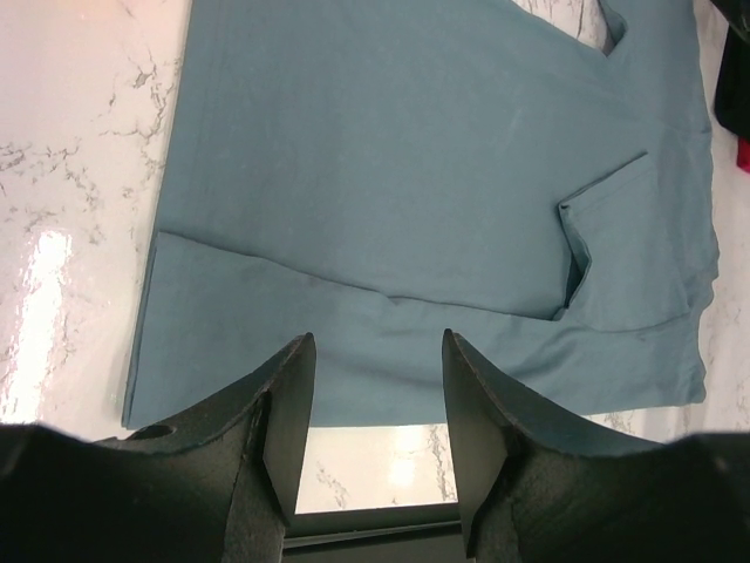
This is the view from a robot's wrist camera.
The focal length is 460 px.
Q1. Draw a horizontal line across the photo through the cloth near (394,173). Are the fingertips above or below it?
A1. below

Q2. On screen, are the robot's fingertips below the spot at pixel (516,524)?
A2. no

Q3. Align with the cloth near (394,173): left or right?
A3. right

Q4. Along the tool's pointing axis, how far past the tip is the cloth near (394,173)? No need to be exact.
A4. 22cm

